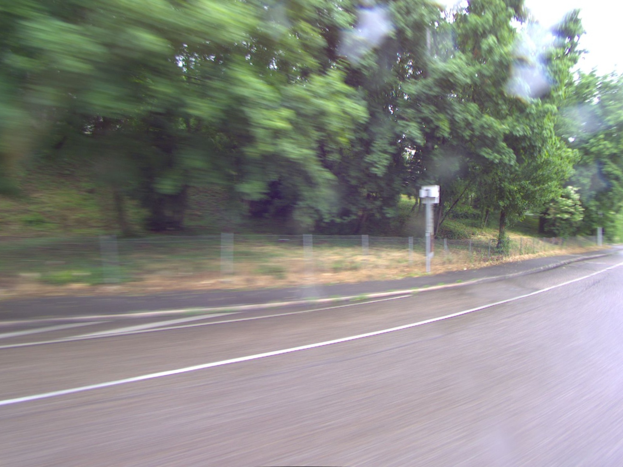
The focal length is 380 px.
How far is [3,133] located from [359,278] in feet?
29.8

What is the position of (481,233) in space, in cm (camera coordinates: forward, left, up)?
(2577, -1131, 2)

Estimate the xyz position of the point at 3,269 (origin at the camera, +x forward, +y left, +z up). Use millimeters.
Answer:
(7979, 6517, -734)

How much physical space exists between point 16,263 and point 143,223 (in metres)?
5.49

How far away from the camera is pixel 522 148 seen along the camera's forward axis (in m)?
16.4

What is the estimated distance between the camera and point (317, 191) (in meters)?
10.4

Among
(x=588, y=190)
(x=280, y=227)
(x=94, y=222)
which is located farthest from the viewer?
(x=588, y=190)

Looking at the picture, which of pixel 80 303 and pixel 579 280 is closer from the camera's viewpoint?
pixel 80 303

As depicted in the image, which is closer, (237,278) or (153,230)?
(237,278)

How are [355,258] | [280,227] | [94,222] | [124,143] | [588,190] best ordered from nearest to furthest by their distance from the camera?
[124,143] < [355,258] < [94,222] < [280,227] < [588,190]

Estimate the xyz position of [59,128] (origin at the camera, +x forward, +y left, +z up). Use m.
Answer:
(8.98, 5.96, 2.39)

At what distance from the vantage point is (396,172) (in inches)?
632

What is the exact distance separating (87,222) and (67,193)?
3.89 metres

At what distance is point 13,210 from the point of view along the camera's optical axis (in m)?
14.5

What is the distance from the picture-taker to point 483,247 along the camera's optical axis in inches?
814

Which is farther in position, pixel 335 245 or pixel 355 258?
pixel 335 245

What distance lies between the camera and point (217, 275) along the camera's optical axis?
961cm

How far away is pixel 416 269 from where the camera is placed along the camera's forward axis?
1371cm

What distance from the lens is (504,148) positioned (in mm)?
14115

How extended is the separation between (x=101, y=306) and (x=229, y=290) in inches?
108

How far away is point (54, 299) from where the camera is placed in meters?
7.65

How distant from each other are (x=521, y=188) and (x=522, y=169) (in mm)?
1813

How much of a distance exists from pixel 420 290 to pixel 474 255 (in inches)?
340
